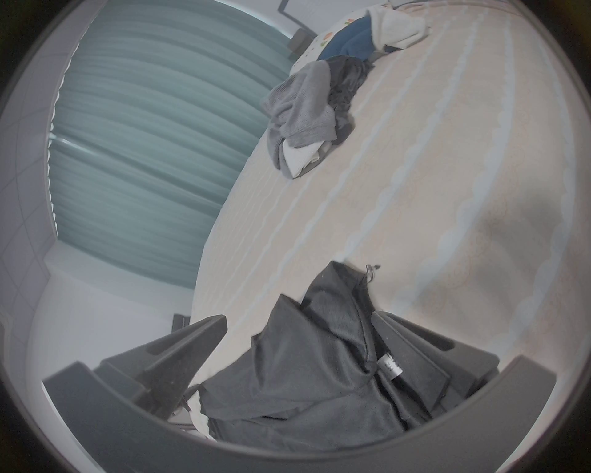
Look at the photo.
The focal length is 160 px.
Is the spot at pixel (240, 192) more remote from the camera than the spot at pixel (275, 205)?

Yes.

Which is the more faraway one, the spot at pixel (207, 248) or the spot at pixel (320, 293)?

spot at pixel (207, 248)

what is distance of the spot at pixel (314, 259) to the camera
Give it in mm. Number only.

205

